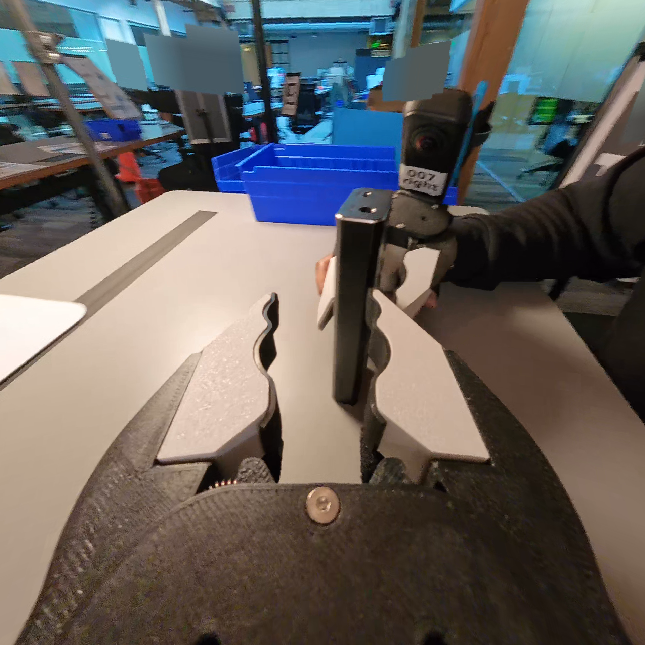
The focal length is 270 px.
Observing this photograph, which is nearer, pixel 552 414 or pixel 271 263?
pixel 552 414

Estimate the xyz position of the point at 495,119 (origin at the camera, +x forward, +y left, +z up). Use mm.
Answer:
(3937, -2514, 2959)

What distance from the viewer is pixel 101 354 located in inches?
11.15

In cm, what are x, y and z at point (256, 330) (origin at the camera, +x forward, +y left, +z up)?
(10.4, 2.5, -0.3)

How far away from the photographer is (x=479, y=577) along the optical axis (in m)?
0.04

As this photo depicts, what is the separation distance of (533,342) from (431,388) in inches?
11.60

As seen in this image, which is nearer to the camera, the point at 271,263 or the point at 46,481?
the point at 46,481

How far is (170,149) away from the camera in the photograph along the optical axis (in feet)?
15.84

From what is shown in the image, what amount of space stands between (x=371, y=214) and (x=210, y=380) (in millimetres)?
105

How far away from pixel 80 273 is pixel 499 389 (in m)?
0.56

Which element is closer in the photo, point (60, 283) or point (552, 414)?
point (552, 414)

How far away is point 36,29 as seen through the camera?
0.42 metres

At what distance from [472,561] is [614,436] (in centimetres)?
27.9

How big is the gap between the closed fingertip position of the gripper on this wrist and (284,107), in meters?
3.00

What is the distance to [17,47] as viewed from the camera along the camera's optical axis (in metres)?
4.51

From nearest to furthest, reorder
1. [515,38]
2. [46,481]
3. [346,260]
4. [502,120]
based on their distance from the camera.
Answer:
[346,260]
[46,481]
[515,38]
[502,120]

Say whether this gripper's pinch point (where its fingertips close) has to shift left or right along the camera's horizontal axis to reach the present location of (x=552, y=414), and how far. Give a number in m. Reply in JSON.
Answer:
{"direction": "right", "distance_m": 0.198}

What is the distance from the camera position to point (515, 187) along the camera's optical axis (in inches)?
134.67

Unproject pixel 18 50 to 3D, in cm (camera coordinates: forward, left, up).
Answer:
(451.1, 507.1, 452.8)

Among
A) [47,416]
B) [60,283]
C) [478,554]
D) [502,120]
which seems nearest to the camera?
[478,554]

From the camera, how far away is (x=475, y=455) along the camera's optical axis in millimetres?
62

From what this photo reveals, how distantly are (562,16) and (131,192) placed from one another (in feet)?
16.57

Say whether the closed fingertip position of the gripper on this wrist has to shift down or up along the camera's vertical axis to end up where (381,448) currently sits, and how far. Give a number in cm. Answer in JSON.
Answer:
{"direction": "down", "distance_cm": 5.0}

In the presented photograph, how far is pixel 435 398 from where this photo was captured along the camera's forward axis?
0.249 feet

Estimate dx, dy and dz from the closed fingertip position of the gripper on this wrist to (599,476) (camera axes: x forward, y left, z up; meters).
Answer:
(0.044, -0.201, -0.128)

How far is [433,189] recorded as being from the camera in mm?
240

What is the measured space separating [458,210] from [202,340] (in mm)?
582
